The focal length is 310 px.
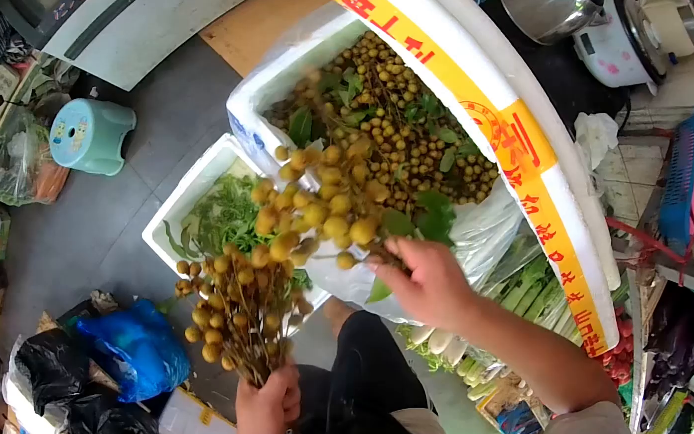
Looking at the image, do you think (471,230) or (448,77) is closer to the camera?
(448,77)

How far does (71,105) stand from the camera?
2.588ft

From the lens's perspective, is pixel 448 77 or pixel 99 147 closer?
pixel 448 77

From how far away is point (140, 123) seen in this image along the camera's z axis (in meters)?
1.069

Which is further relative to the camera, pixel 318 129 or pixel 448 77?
pixel 318 129

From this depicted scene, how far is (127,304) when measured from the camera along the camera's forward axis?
113.3 centimetres

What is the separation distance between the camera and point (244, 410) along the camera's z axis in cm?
29.7

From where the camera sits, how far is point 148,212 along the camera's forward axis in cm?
112.4

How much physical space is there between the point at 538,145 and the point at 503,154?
0.030m

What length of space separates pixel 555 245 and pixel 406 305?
16.6 centimetres

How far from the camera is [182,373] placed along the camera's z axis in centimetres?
110.0

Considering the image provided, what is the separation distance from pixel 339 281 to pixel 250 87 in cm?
41.1

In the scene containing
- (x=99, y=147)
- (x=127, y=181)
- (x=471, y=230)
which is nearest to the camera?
(x=471, y=230)

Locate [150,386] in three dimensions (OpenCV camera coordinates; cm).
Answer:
(-73.6, 61.6, 83.3)

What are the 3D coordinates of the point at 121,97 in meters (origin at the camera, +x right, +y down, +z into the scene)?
(-0.972, -0.563, 1.000)

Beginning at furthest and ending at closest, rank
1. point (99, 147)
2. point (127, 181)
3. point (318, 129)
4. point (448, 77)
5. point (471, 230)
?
point (127, 181) → point (99, 147) → point (318, 129) → point (471, 230) → point (448, 77)

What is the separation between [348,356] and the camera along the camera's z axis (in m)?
0.667

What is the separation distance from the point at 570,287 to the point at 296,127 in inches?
23.64

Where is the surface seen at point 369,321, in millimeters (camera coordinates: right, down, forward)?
(57, 257, 724)

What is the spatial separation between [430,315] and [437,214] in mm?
178

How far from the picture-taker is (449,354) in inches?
39.02

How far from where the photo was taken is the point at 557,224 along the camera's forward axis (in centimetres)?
21.5

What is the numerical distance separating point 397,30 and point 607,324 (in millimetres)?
363
